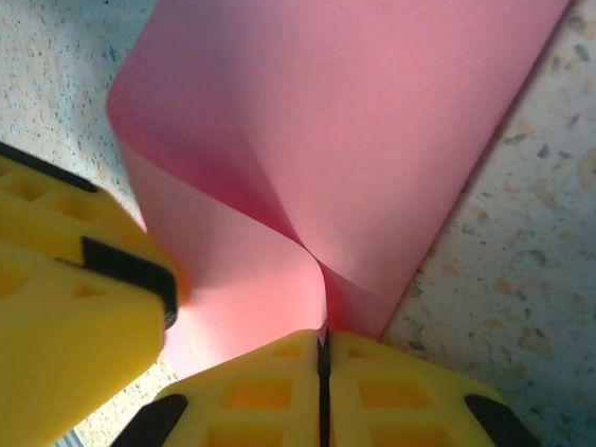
Depth-wise, along the approach, the paper at pixel 369,77 lies in front of the fingers by 1 cm.
Lining up the fingers on the paper at pixel 369,77 means moving them 1 cm to the right and 6 cm up.
